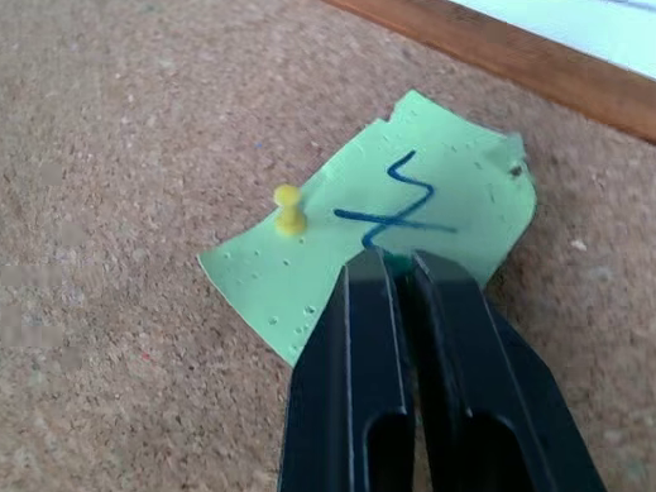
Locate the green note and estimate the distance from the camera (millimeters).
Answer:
[446,201], 118 millimeters

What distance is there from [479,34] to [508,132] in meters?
0.035

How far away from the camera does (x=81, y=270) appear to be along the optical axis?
0.125m

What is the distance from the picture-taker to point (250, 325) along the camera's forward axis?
0.111 m

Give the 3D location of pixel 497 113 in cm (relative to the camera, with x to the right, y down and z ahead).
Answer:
(4.5, -3.5, 13.0)

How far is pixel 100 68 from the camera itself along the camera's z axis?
0.162 meters

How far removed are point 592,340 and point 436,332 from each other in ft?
0.153

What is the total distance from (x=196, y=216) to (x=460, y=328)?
0.262 ft

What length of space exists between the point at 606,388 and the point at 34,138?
165 millimetres

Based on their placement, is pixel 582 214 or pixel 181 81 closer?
pixel 582 214

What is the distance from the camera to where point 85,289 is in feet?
0.402

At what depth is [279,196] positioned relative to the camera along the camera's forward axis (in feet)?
0.393

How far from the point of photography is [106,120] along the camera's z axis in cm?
15.0

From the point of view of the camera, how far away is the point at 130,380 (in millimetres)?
109

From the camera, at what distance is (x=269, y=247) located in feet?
0.391

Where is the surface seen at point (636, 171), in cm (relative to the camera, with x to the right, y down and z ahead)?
(7.3, -1.8, 11.5)

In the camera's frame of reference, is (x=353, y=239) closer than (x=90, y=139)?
Yes

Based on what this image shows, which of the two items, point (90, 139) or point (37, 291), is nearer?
point (37, 291)
